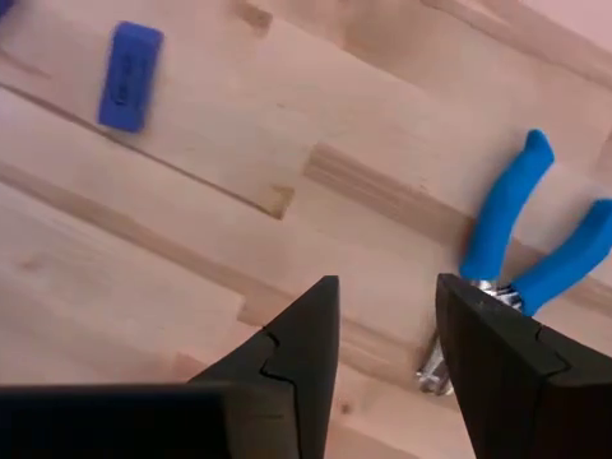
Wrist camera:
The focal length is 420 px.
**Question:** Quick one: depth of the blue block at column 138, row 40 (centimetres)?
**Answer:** 19.3 cm.

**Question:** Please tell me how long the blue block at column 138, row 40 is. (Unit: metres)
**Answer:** My estimate is 0.050 m.

